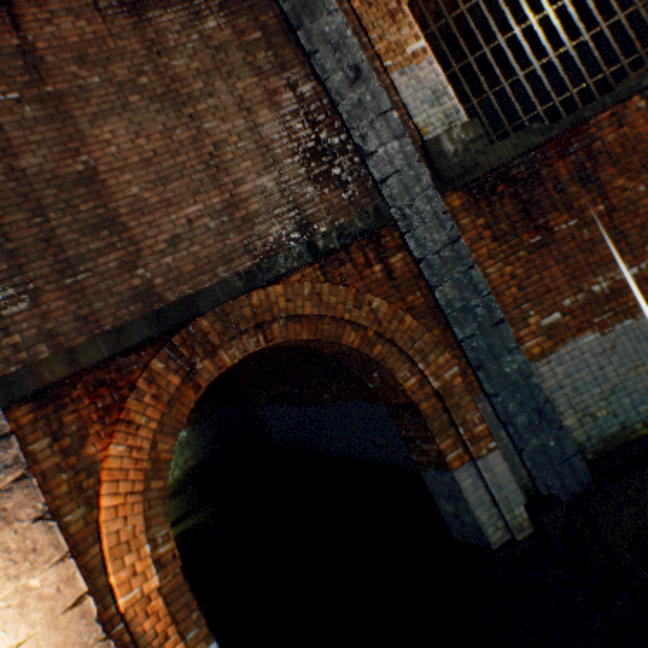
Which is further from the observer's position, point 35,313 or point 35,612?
point 35,313

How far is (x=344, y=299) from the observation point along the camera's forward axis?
694 cm

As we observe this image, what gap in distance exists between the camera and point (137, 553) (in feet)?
18.5

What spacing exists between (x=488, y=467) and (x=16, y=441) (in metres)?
5.27

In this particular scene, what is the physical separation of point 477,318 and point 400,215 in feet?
5.45

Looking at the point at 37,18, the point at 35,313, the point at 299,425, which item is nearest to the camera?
the point at 35,313

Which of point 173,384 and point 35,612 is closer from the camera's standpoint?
point 35,612

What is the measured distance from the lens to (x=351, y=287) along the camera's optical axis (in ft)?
23.3

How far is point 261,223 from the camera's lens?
22.6 ft

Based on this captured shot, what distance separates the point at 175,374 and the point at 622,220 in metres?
5.82

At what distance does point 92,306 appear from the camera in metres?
6.02

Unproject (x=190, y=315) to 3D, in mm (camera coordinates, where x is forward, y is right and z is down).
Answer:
(6378, -1501, -135)

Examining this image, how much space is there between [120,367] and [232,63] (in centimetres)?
407

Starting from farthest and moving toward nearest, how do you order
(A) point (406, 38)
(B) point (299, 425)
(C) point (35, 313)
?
(B) point (299, 425)
(A) point (406, 38)
(C) point (35, 313)

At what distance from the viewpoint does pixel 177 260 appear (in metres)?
6.51

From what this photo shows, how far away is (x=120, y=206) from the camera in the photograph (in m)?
6.33

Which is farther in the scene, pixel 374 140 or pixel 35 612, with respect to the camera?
pixel 374 140

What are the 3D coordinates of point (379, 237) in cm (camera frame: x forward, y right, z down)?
(717, 74, -116)

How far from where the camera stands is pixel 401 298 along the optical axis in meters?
7.20

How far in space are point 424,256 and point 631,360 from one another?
302cm

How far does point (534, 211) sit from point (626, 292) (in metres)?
1.56

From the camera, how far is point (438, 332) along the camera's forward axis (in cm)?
725

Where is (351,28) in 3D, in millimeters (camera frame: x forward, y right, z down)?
(7026, 378, -4020)
